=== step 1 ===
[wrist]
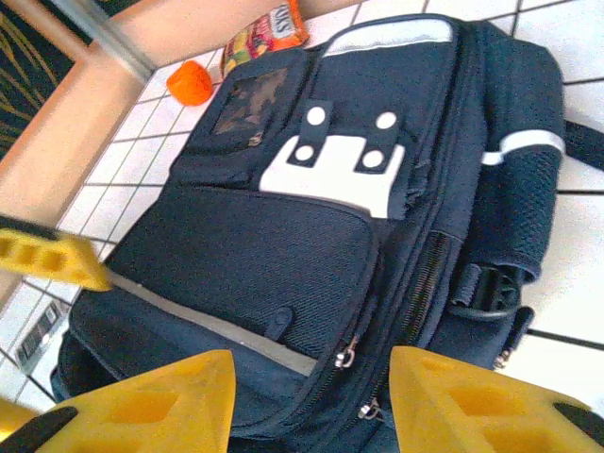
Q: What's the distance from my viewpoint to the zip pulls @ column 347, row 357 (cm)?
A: 19 cm.
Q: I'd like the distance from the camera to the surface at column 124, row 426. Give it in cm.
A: 6 cm.
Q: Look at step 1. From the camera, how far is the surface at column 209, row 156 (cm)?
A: 36 cm.
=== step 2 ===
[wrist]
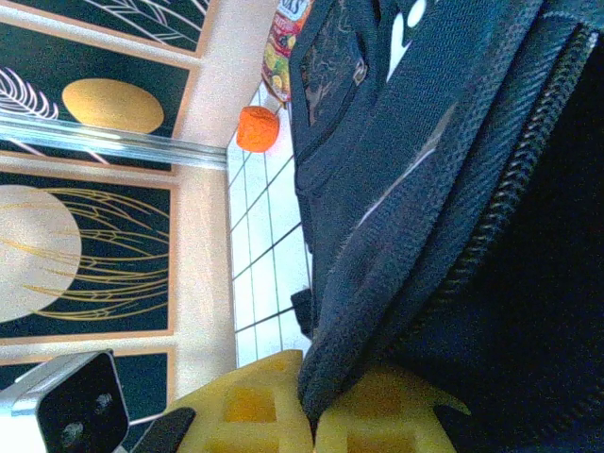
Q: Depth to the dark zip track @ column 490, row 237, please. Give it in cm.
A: 6 cm.
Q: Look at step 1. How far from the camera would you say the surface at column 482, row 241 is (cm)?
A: 22 cm.
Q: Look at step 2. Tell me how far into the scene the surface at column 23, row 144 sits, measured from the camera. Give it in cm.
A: 73 cm.
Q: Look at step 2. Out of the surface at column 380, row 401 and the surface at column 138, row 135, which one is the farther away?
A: The surface at column 138, row 135.
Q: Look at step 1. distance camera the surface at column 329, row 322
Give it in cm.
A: 20 cm.
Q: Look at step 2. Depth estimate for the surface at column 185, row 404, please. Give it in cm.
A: 7 cm.
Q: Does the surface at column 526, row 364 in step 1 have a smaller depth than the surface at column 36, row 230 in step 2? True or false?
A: True.
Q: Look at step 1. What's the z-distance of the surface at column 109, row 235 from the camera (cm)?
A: 56 cm.
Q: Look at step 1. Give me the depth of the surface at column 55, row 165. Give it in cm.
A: 74 cm.
